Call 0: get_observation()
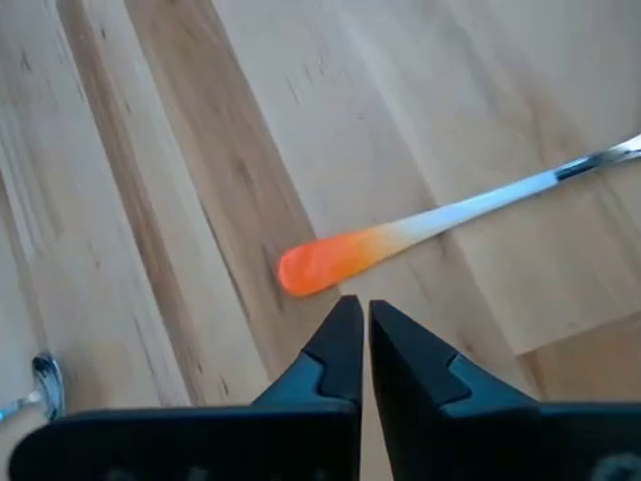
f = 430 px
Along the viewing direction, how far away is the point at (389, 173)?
14.4 centimeters
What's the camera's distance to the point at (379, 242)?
14.4 centimeters
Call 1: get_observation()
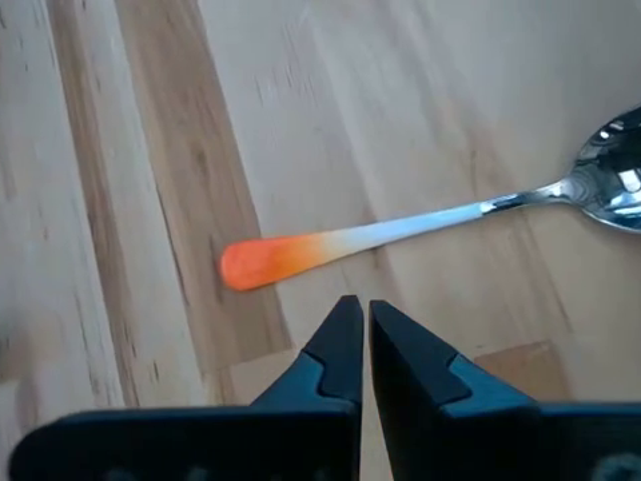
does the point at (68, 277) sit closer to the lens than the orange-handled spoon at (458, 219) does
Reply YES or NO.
NO
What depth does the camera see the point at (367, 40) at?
15.1 centimeters
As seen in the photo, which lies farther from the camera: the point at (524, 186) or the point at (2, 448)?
the point at (2, 448)
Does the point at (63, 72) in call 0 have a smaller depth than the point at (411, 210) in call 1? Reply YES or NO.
NO
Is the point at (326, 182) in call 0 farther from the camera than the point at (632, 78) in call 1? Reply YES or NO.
YES
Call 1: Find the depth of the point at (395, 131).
14.4 centimeters
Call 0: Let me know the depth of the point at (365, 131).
14.8 centimeters
